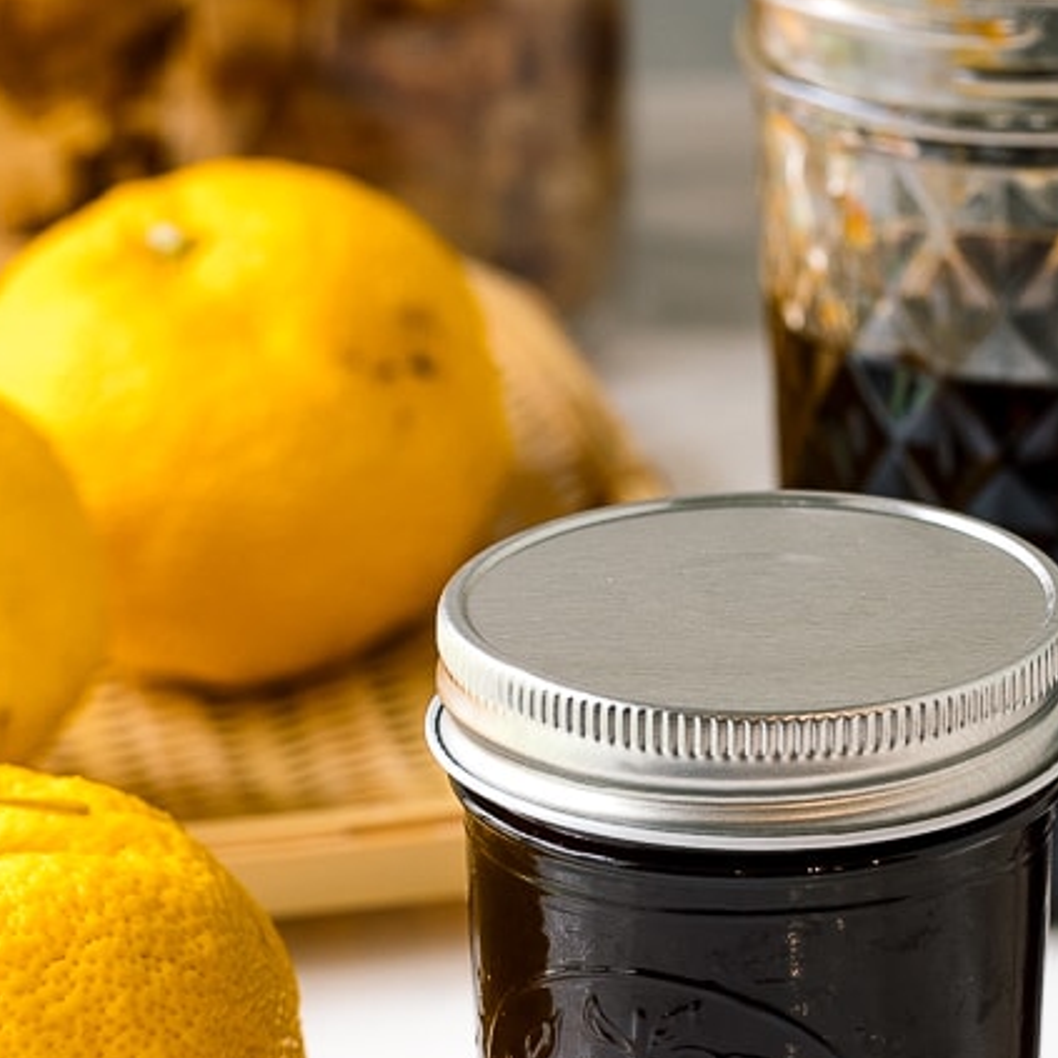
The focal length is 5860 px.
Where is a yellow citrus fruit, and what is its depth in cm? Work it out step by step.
Location: (251, 411)
Edges: (108, 196), (401, 621)
Size in the image = sqrt((401 - 108)^2 + (621 - 196)^2) = 516 px
Physical size: about 7.2 cm
Depth = focal length * physical size / size in the image = 5860 * 7.2 / 516 = 81.8 cm
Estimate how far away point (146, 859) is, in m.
0.671
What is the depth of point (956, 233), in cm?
76.4
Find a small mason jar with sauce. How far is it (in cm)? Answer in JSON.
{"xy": [756, 979], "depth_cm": 63.3}
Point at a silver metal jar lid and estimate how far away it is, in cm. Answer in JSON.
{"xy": [759, 666], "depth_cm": 63.7}
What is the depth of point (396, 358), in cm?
81.4
